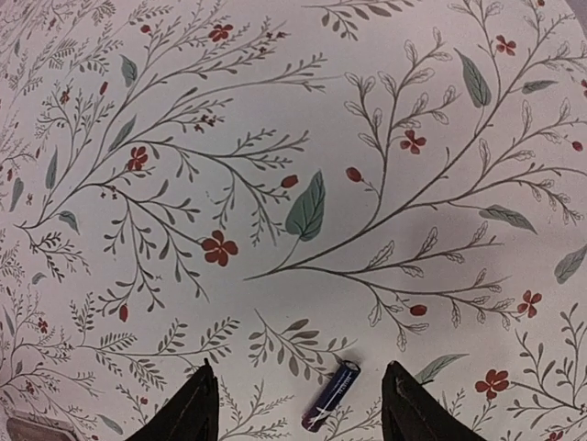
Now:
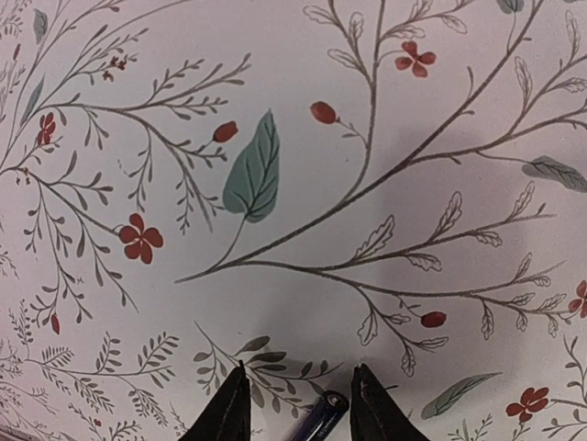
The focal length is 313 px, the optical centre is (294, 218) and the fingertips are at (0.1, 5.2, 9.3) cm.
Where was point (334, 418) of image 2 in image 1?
[350, 378]
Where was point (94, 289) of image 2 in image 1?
[170, 284]
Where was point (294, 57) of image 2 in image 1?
[337, 136]
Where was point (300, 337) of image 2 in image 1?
[329, 320]
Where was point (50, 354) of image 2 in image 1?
[110, 339]
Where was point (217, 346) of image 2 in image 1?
[269, 327]
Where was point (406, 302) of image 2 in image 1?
[400, 297]
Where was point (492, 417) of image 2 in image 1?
[465, 391]
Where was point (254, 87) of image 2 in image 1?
[310, 154]
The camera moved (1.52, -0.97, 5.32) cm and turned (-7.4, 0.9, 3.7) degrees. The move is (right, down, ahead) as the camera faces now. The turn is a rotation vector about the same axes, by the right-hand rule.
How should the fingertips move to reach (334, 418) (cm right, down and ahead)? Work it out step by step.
Same point in image 1: (350, 378)
Lens distortion: too large to triangulate
Depth by eye ≈ 9.3 cm
Right of the camera ≈ 1.4 cm
Down from the camera ≈ 6.9 cm
From the fingertips = (right, down, depth) − fingertips = (1.4, 6.9, 9.3) − (0.1, 5.2, 9.3) = (1.3, 1.7, 0.0) cm
If I closed now, would that point be between the fingertips? maybe
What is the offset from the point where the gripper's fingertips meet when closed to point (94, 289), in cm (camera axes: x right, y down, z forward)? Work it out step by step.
Same point in image 1: (170, 284)
Lens distortion: too large to triangulate
Depth by eye ≈ 11.0 cm
Right of the camera ≈ -8.4 cm
Down from the camera ≈ 3.0 cm
From the fingertips = (right, down, depth) − fingertips = (-8.4, 3.0, 11.0) − (0.1, 5.2, 9.3) = (-8.5, -2.2, 1.7) cm
If I closed now, would that point be between the fingertips? no
